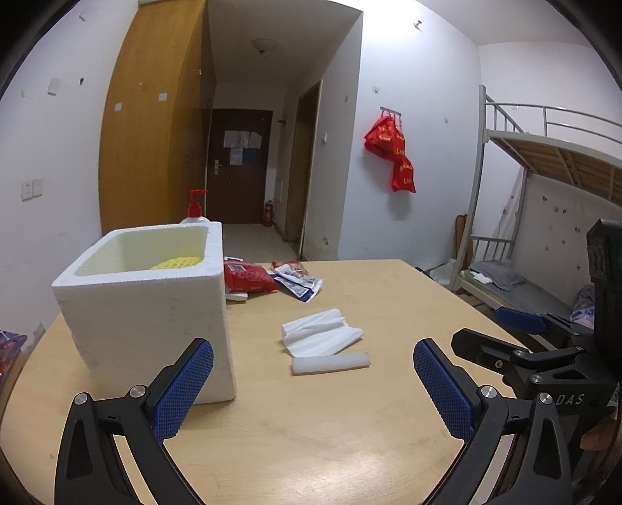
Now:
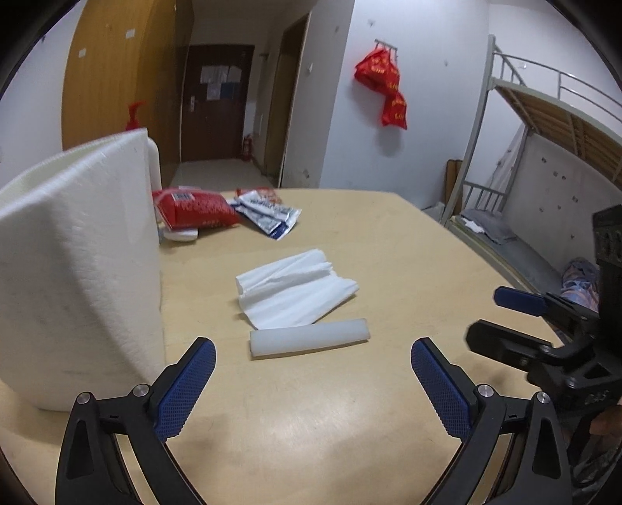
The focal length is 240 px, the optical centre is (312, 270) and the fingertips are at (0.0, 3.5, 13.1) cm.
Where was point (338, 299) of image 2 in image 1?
[349, 340]
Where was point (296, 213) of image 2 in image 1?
[319, 282]
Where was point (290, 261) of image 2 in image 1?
[316, 316]
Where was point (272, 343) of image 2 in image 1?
[306, 365]
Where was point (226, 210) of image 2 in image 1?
[268, 279]
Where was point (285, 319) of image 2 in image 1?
[314, 352]
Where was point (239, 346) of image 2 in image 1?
[283, 368]
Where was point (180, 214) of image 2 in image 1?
[236, 281]
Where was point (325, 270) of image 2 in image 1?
[340, 322]
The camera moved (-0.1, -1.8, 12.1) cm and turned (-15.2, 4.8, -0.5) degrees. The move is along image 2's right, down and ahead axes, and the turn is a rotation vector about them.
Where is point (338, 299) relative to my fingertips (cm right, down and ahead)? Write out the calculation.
Match in image 1: (349, 340)
Lens distortion: too large to triangulate
Depth: about 24.4 cm
Right of the camera = (x - centre x) * depth / focal length = (338 - 312) * 24.4 / 240 = 2.6 cm
Down from the camera = (y - centre y) * depth / focal length = (299 - 270) * 24.4 / 240 = 2.9 cm
Offset = (right, down, depth) - fingertips = (2.6, 2.9, 24.4) - (0.0, 3.5, 13.1) = (2.6, -0.6, 11.3) cm
Between the fingers? no
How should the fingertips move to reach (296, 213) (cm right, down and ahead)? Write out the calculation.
Match in image 1: (319, 282)
Lens distortion: small
Without the rotation = (319, 282) rotated by (15.2, -4.8, 0.5) degrees = (299, 217)
Parallax in y = 217 - 213 = 4 px, too small to triangulate
Depth: about 36.4 cm
Right of the camera: about -2.6 cm
Down from the camera: about -8.8 cm
Offset = (right, down, depth) - fingertips = (-2.6, -8.8, 36.4) - (0.0, 3.5, 13.1) = (-2.6, -12.3, 23.3) cm
Between the fingers? no
